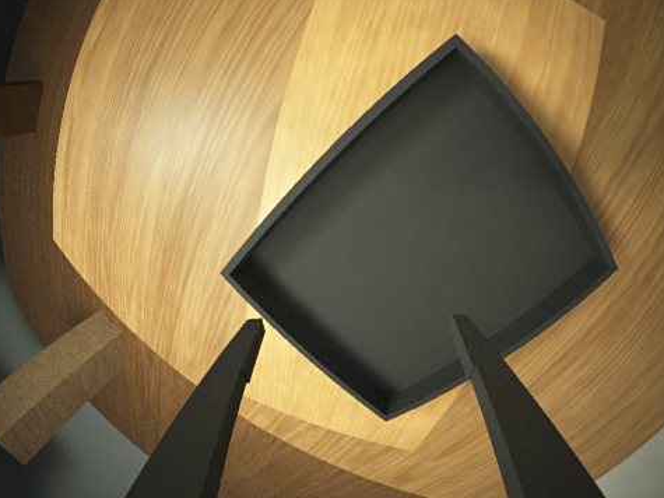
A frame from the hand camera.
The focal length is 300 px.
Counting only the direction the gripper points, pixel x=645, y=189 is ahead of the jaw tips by 8.8 centimetres.
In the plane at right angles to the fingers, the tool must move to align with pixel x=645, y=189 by 25.9 centimetres to the right and 4.3 centimetres up.
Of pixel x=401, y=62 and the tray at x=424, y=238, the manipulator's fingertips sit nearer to the tray.
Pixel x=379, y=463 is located 36.0 centimetres from the end effector's fingertips.
